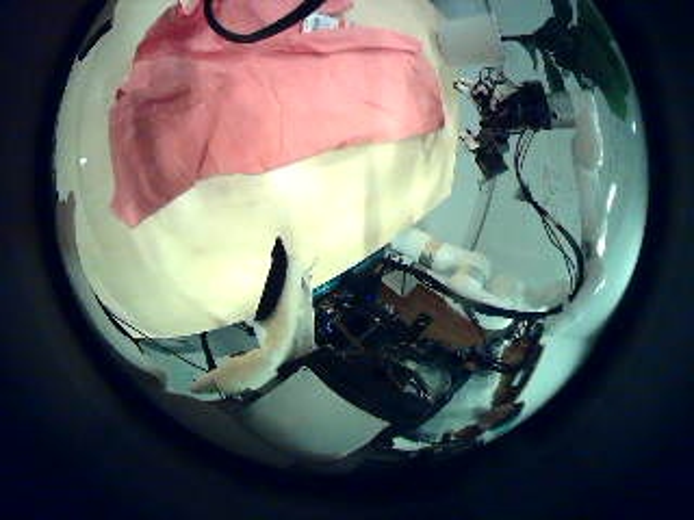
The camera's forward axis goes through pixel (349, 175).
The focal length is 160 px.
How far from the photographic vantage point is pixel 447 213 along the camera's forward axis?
3.791 ft

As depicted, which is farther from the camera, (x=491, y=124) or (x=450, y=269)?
(x=450, y=269)

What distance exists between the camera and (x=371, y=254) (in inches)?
19.30

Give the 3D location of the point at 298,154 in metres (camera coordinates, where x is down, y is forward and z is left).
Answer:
(-0.026, 0.196, 0.063)

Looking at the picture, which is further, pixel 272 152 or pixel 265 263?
pixel 265 263

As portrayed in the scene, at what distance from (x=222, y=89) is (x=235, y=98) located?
1.8 cm

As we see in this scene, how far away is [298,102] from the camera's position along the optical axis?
184 mm

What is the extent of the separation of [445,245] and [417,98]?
408mm

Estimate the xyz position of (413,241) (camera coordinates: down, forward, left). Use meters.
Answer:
(0.202, 0.462, -0.194)

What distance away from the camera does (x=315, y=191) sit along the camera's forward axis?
0.856ft

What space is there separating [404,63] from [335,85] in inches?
7.47

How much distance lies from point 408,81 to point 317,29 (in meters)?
0.218

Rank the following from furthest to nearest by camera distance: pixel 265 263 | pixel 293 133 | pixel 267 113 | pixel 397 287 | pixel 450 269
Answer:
pixel 397 287 > pixel 450 269 > pixel 265 263 > pixel 293 133 > pixel 267 113

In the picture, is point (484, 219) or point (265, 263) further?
point (484, 219)

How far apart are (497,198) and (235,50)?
1342mm

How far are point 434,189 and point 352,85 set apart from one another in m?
0.491

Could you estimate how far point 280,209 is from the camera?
0.230 metres

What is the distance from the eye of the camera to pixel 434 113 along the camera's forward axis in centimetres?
38.7

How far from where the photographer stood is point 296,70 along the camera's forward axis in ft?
0.577

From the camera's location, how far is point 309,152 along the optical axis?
0.204 metres

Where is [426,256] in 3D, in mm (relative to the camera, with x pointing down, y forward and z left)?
(235, 418, -221)

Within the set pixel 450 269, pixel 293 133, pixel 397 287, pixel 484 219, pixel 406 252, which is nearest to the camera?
pixel 293 133

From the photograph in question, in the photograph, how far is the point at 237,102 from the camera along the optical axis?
14.3 cm
